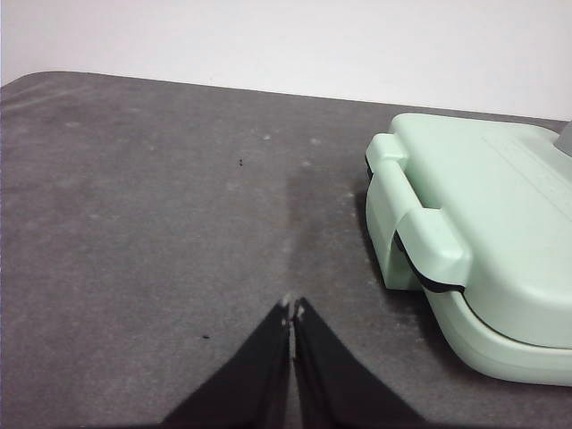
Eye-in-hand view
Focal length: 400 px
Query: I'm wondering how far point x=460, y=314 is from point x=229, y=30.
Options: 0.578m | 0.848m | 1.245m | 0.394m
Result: 0.578m
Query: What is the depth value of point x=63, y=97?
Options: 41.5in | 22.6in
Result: 22.6in
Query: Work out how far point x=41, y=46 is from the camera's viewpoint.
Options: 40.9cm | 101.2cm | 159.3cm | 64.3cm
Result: 64.3cm
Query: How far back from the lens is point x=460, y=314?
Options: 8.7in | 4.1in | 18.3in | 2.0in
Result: 8.7in
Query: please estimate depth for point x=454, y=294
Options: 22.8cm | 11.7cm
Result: 22.8cm
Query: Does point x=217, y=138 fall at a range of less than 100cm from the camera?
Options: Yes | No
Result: Yes
